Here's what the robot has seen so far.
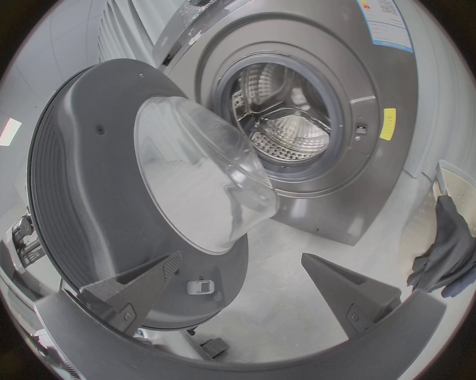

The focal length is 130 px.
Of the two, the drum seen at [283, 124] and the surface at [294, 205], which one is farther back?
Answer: The drum seen at [283, 124] is the farther one.
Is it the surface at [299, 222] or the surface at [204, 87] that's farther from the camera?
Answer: The surface at [299, 222] is the more distant one.
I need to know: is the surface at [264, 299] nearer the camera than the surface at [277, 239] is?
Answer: yes
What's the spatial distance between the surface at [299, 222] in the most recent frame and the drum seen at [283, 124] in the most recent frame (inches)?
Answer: Just about 17.1 inches.
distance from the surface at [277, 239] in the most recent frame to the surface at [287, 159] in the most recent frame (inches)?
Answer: Roughly 14.2 inches.
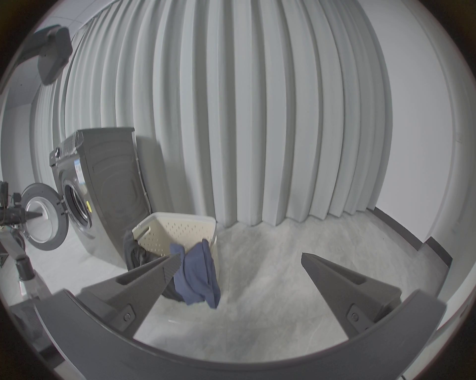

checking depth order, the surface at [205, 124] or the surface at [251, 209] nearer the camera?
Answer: The surface at [205, 124], it seems.
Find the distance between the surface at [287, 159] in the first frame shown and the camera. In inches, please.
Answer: Depth: 15.9 inches.
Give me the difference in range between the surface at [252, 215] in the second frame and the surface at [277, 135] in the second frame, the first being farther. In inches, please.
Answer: It's 8.5 inches deeper.
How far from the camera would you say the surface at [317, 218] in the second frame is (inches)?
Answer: Roughly 43.5 inches from the viewpoint.
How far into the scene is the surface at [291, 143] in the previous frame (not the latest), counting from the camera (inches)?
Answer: Somewhere near 20.5 inches.
